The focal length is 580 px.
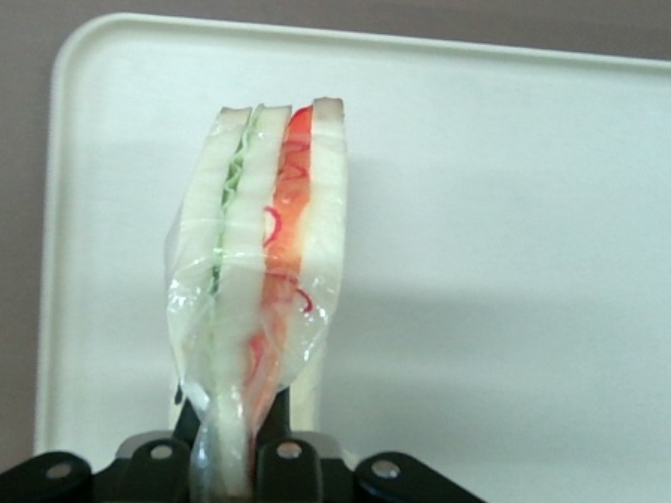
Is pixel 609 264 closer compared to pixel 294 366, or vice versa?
pixel 294 366

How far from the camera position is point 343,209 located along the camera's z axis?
0.505 ft

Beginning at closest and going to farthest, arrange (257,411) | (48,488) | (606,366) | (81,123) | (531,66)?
(48,488) → (257,411) → (81,123) → (531,66) → (606,366)

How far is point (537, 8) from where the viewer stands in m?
0.299

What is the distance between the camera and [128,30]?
272mm

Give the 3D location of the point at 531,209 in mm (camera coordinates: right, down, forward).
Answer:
(101, -22, 307)

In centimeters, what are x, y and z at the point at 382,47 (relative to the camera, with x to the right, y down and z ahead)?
(2.3, -10.2, 28.7)

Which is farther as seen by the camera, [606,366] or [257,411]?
[606,366]

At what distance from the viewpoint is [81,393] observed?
28.8 centimetres

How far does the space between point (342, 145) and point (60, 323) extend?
193 mm

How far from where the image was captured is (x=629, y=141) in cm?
31.0

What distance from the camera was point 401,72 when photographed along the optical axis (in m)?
0.292

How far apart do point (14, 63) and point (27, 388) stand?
0.164m

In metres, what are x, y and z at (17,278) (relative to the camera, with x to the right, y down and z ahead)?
(-0.161, 0.014, 0.280)

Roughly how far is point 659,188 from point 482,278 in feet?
0.343

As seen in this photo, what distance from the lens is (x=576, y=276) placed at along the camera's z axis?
314 mm

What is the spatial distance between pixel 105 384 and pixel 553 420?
0.235m

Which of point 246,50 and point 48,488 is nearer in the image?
point 48,488

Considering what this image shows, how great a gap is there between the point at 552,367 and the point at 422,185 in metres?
0.118

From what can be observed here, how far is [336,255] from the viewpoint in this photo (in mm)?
146

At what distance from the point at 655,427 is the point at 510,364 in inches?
3.43

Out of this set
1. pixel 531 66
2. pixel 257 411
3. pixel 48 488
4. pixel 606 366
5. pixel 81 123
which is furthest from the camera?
pixel 606 366

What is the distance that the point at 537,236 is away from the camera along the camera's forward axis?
0.309 meters
